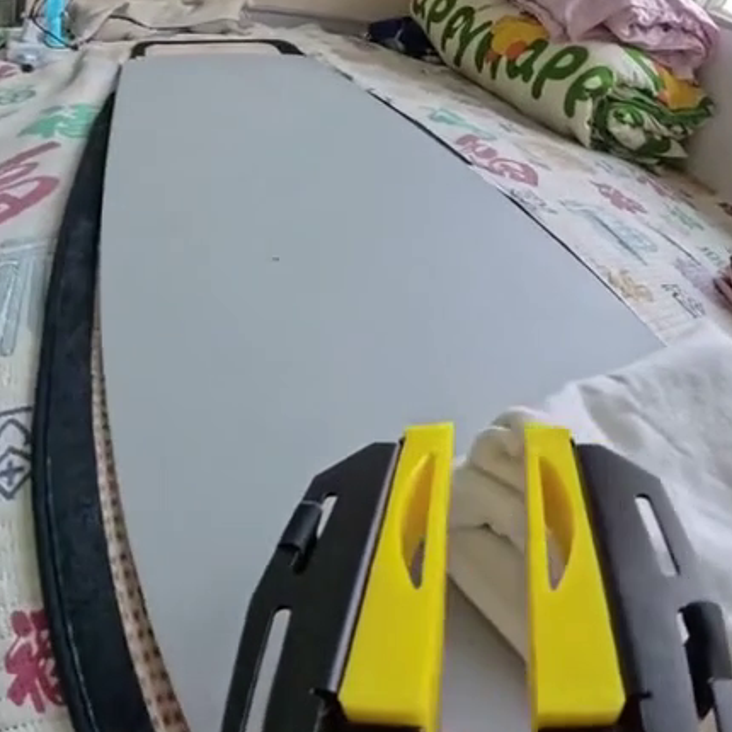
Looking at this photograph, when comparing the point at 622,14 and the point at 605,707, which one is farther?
the point at 622,14

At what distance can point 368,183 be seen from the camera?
2.121 feet

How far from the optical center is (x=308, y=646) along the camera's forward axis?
0.224ft

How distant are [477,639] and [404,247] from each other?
40.9 centimetres

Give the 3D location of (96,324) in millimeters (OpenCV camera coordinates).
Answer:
(-230, -39, 383)

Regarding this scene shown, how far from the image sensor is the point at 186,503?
277mm

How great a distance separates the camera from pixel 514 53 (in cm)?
142.4

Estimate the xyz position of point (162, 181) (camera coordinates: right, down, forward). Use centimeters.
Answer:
(-26.1, -22.9, 56.7)

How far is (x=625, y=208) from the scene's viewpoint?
95.3cm

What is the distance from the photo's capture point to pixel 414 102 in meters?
1.16

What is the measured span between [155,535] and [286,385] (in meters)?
0.14

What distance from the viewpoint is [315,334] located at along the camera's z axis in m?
0.40

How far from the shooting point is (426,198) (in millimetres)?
643

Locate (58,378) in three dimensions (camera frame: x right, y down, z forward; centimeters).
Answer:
(-23.6, 0.4, 33.6)

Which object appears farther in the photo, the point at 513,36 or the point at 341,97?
the point at 513,36

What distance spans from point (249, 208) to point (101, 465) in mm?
345

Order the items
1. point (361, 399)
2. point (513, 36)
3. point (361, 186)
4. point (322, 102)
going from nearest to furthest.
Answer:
1. point (361, 399)
2. point (361, 186)
3. point (322, 102)
4. point (513, 36)

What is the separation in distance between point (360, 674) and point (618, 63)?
1.71 m

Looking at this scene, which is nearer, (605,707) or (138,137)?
(605,707)

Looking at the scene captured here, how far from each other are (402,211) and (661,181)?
4.316 feet

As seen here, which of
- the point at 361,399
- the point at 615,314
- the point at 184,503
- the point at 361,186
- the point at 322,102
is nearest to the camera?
the point at 184,503

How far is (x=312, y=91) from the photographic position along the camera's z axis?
99.1 centimetres
